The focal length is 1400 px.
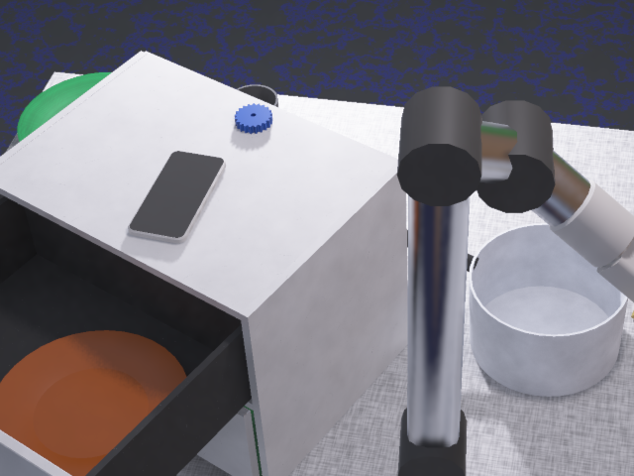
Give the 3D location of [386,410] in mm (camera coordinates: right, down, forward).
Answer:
(88, 216, 1763)

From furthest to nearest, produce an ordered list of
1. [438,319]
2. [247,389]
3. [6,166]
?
1. [6,166]
2. [247,389]
3. [438,319]

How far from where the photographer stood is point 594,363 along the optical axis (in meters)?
1.740

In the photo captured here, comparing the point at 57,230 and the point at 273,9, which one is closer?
the point at 57,230

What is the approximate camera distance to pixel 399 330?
1.801 m

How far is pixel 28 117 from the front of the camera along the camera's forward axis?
7.243 feet

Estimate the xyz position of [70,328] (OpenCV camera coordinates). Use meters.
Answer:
(-0.294, 0.108, 1.671)

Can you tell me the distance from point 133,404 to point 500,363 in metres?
0.474

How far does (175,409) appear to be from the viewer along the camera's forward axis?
1.452 metres

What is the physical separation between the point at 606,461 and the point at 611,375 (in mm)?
138

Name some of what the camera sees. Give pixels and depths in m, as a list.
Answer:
- gear [254, 118]: 1.690 m
- pot [542, 302]: 1.876 m

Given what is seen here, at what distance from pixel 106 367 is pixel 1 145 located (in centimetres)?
179.9

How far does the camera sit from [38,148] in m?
1.690

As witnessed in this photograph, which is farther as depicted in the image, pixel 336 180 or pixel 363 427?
pixel 363 427

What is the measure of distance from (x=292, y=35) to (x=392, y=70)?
301 millimetres

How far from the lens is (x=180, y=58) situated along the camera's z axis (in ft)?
11.540

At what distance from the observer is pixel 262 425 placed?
5.211ft

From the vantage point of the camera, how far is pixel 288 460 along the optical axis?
1.680 metres
